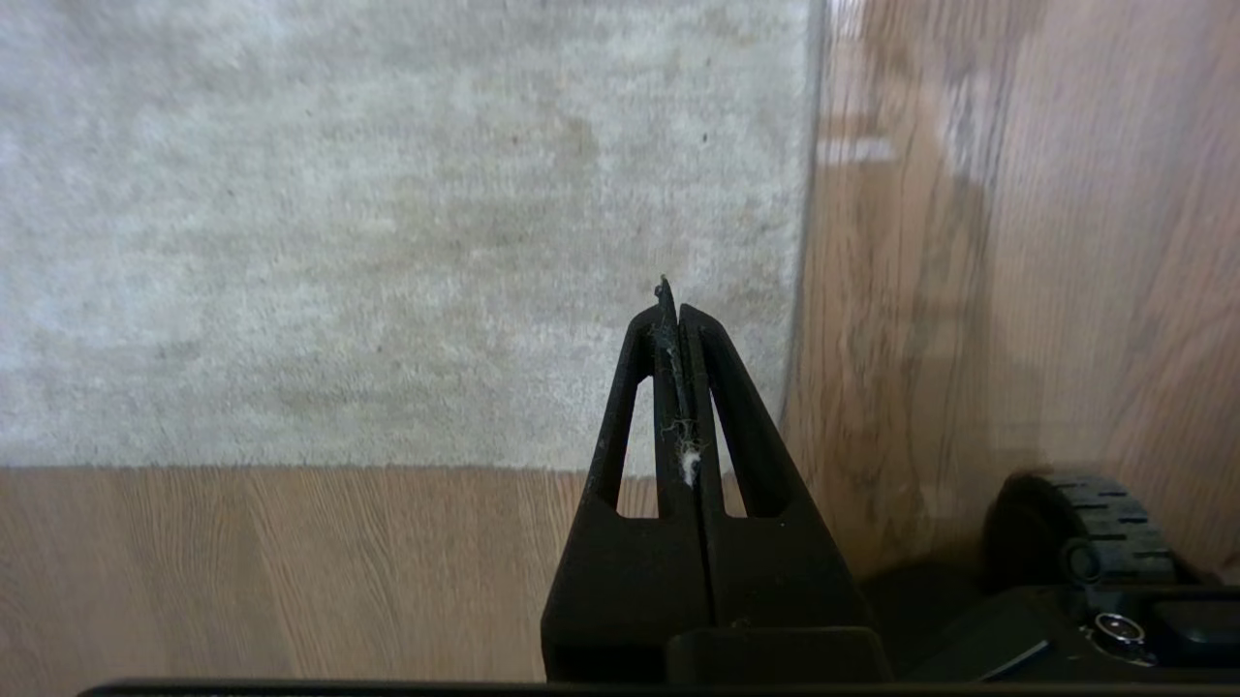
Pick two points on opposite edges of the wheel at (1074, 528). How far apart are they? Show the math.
True size ≈ 12.8 cm
Opposite edges: (984, 532), (1156, 526)
Size in pixels = √((1156 − 984)² + (532 − 526)²) = 172 px
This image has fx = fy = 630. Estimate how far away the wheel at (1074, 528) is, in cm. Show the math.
Depth = focal length × true size / size in pixels = 630 × 12.8 / 172 = 46.9 cm
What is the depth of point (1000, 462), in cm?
54.5
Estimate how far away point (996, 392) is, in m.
0.524
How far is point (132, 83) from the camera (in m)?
0.460
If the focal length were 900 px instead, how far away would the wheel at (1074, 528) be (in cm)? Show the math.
Depth = focal length × true size / size in pixels = 900 × 12.8 / 172 = 67.0 cm
